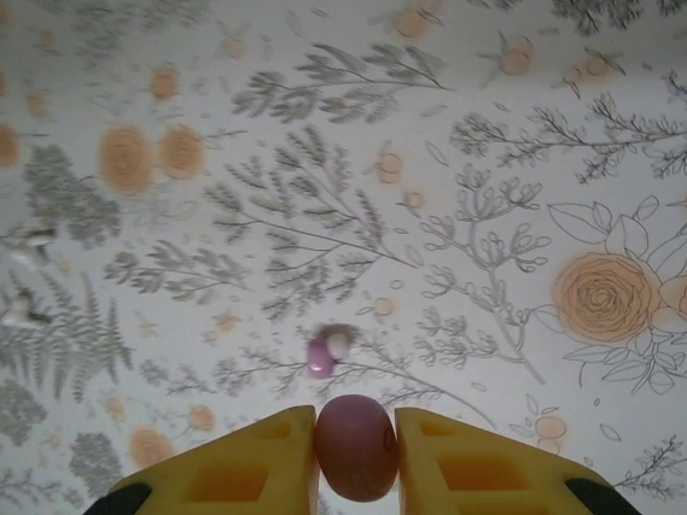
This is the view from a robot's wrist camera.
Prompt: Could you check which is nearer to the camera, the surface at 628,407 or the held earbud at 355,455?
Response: the held earbud at 355,455

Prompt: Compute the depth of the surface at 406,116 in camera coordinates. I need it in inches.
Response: 8.2 in

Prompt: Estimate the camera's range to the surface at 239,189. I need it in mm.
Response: 250 mm

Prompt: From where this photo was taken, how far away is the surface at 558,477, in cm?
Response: 6.3 cm

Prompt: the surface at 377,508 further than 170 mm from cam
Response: yes

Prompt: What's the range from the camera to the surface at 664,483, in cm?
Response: 20.0 cm

